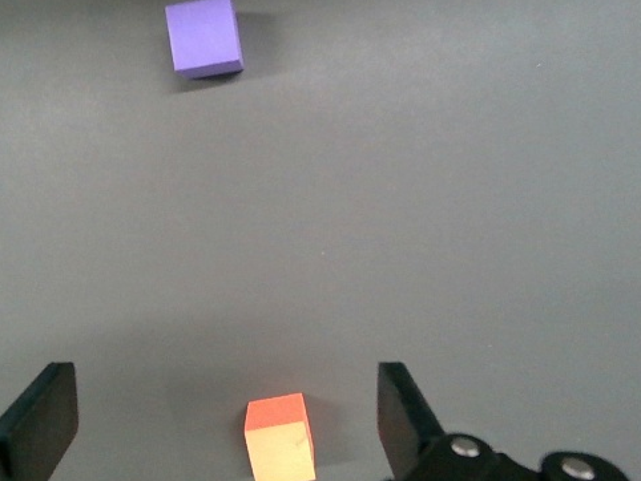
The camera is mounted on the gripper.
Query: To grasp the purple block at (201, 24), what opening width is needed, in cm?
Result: 6.7 cm, roughly.
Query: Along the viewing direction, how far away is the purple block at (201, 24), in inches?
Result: I'd estimate 19.9 in.
